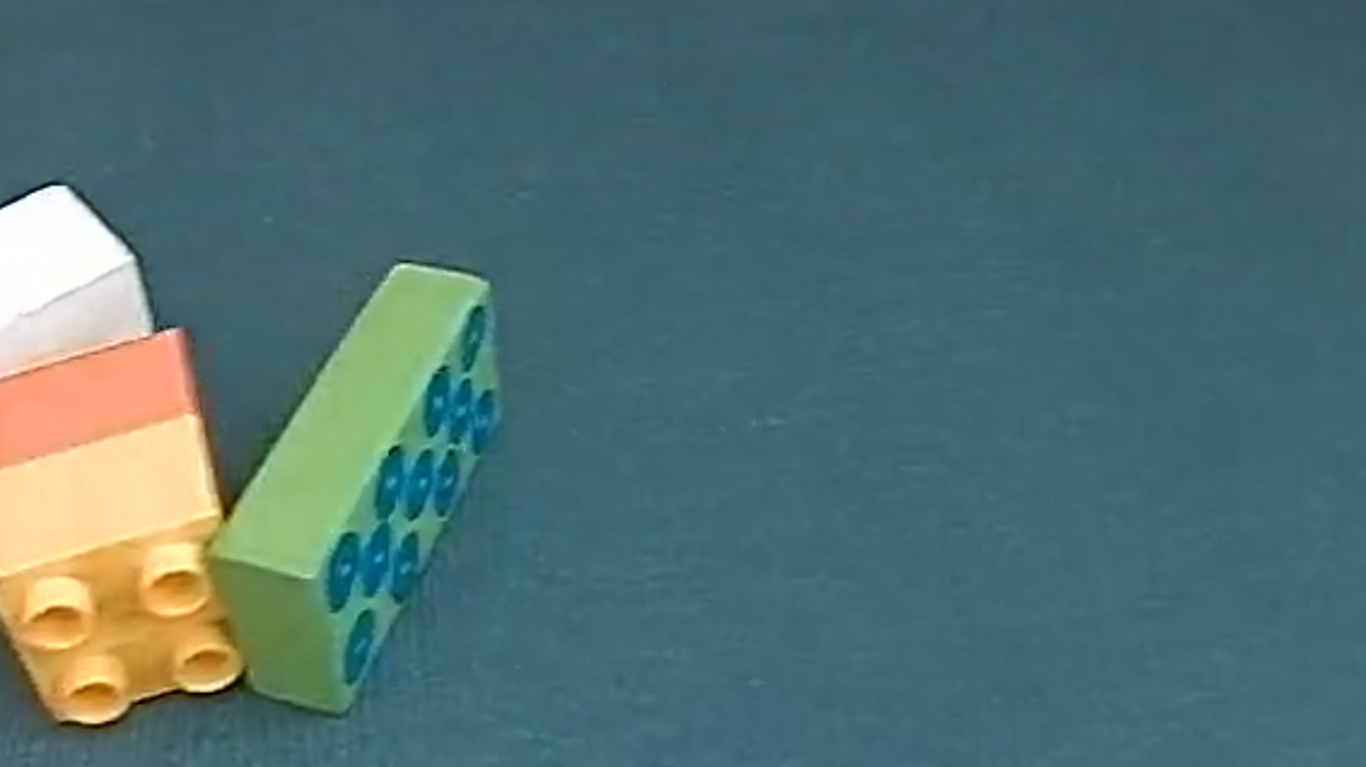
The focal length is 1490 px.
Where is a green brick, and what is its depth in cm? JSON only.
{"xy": [358, 490], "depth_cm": 18.3}
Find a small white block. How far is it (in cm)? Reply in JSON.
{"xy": [32, 273], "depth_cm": 21.1}
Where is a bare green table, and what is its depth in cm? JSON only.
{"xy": [940, 334], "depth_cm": 25.0}
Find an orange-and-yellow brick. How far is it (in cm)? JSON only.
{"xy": [92, 514], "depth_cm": 17.5}
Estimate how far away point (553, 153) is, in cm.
28.6
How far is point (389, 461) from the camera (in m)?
0.19
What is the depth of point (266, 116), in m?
0.29
